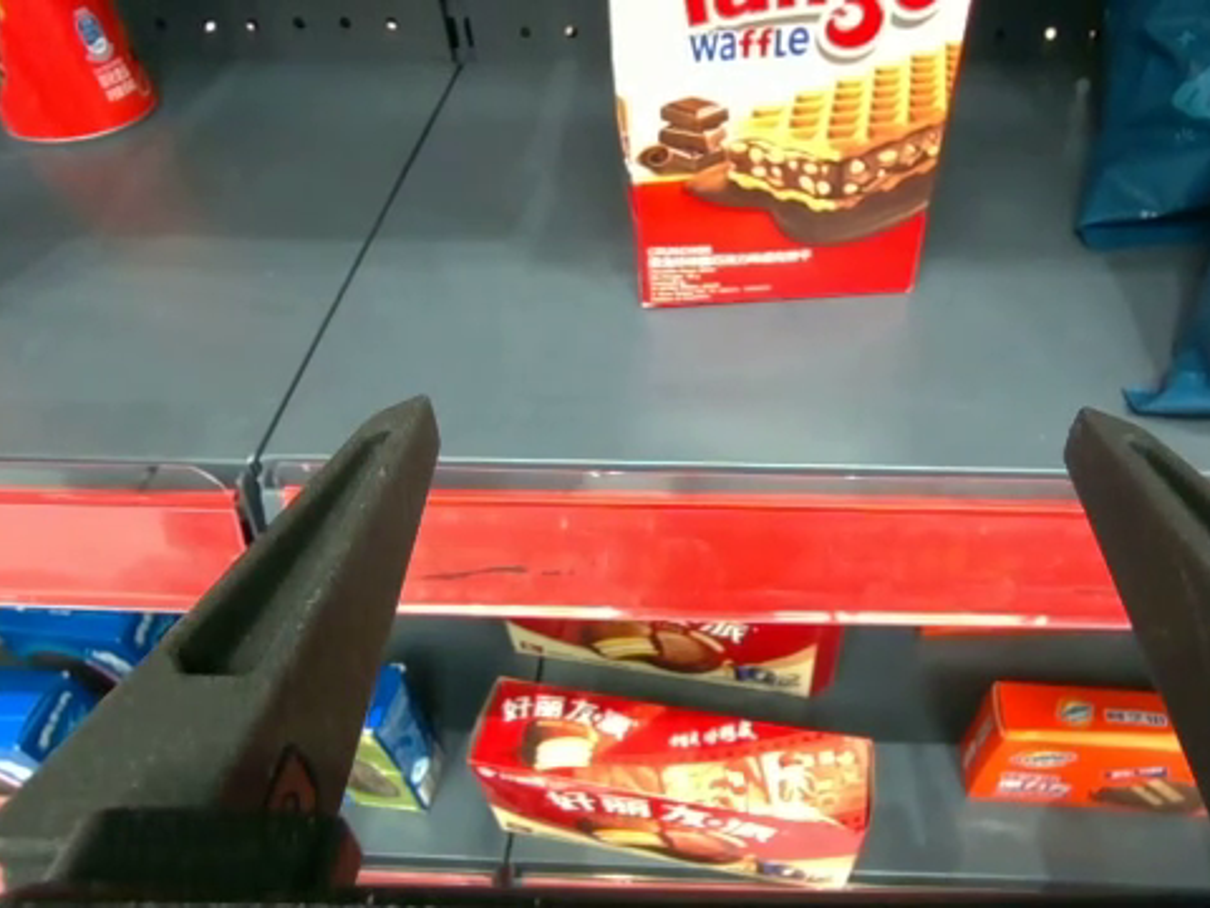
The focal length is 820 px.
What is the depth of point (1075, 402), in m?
0.260
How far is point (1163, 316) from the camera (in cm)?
28.8
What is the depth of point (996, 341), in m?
0.281
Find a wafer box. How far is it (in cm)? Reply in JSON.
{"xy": [780, 139], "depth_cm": 25.3}
